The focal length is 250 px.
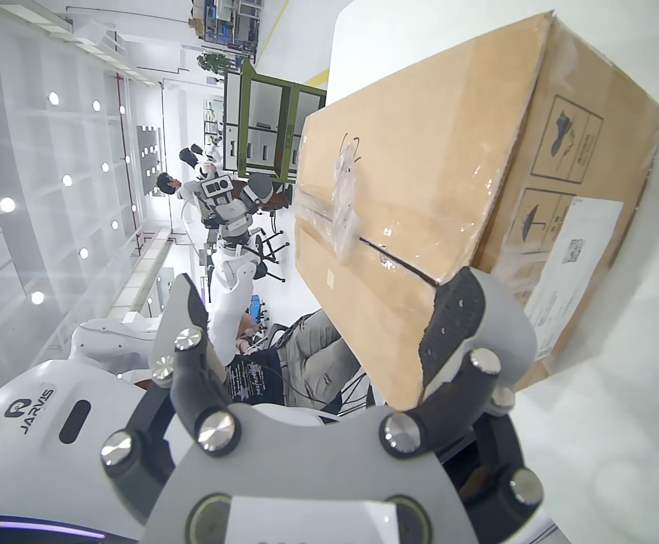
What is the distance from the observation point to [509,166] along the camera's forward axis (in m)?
0.101

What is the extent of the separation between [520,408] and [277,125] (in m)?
2.053

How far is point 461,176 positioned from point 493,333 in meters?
0.085

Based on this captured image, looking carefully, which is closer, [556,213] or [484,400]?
[484,400]

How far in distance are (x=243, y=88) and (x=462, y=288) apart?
189.4 centimetres

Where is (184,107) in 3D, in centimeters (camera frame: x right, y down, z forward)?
(-321.3, -359.6, 552.0)

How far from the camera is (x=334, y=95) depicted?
60.8 cm

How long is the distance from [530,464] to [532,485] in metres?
0.290

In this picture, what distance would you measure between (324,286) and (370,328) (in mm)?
109

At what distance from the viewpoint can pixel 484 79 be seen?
10.6 centimetres

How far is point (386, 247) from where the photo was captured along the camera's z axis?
0.182m

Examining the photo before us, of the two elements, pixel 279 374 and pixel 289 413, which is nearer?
pixel 289 413

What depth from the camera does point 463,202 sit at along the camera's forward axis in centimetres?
12.2

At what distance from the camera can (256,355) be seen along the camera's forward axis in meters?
1.101

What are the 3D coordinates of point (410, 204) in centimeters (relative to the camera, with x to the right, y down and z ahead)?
(5.7, -3.8, 15.8)

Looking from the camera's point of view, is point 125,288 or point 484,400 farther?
point 125,288

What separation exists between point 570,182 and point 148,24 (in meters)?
7.209

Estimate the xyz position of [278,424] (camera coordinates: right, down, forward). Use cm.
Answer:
(-1.1, 4.0, 6.0)

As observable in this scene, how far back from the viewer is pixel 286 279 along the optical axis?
3389 millimetres

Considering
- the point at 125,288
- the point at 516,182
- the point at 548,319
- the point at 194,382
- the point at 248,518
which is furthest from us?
the point at 125,288

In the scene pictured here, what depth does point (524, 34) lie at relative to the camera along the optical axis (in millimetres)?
87

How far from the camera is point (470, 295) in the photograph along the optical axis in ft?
0.266

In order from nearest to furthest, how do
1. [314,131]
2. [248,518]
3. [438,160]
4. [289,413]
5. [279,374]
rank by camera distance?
[248,518]
[438,160]
[314,131]
[289,413]
[279,374]
